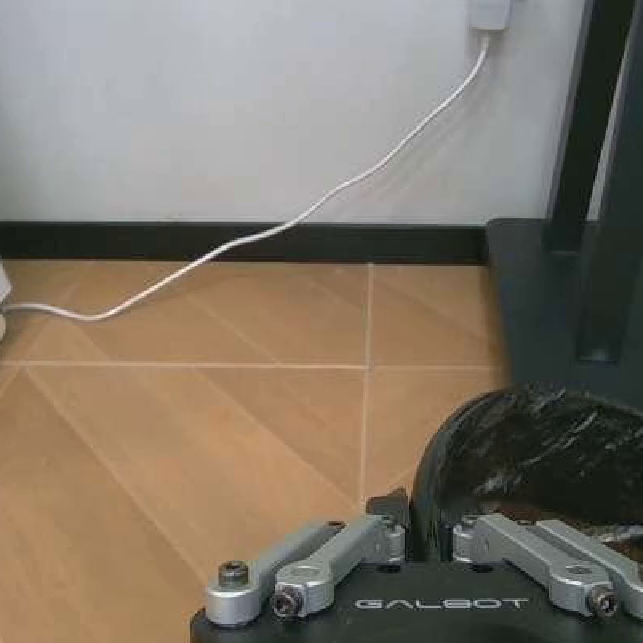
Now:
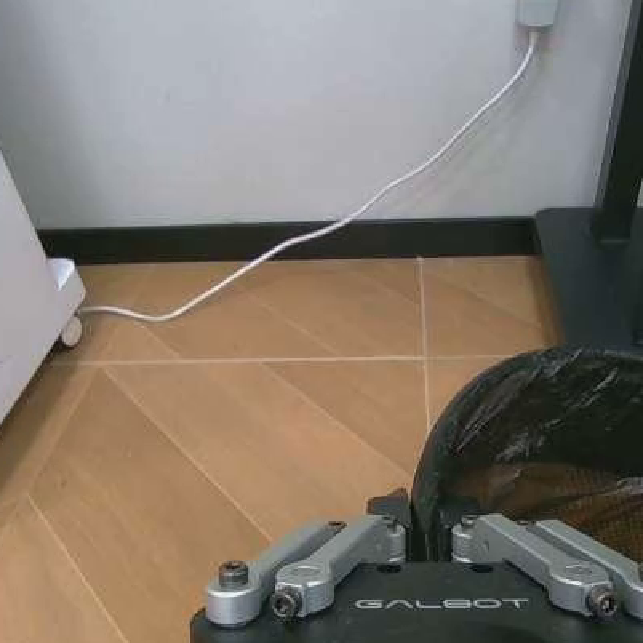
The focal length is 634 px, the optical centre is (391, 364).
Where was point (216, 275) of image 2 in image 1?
[154, 275]
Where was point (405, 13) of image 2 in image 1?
[355, 11]
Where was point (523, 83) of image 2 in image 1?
[476, 90]
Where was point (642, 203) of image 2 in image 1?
[590, 217]
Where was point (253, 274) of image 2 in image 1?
[193, 275]
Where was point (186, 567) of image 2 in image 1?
[94, 586]
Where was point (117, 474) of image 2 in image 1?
[28, 483]
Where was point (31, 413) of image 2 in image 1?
out of view
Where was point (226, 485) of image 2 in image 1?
[145, 498]
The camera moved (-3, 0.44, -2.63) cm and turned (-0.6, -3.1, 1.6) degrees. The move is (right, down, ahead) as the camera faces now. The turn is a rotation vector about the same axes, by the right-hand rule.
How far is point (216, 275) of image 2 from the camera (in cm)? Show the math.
In image 1: (154, 275)
Lens distortion: small
Corrected for the turn = (154, 275) rotated by (0.6, 3.1, -1.6) degrees = (190, 276)
Shift in x = 190 − 216 = -26 px
Pixels from centre = 190 − 391 = -201 px
Depth = (focal length × move right − pixels from centre × move ahead) ÷ shift = (634 × (-3) − (-201) × (-2.63)) ÷ (-26) = (-1902 − 528.63) ÷ (-26) = -2430.63 ÷ (-26) = 93.5 cm
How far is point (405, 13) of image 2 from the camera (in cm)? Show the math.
In image 1: (355, 11)
Lens distortion: small
Corrected for the turn = (355, 11) rotated by (0.6, 3.1, -1.6) degrees = (379, 4)
Shift in x = 379 − 405 = -26 px
Pixels from centre = 379 − 391 = -12 px
Depth = (focal length × move right − pixels from centre × move ahead) ÷ shift = (634 × (-3) − (-12) × (-2.63)) ÷ (-26) = (-1902 − 31.56) ÷ (-26) = -1933.56 ÷ (-26) = 74.4 cm
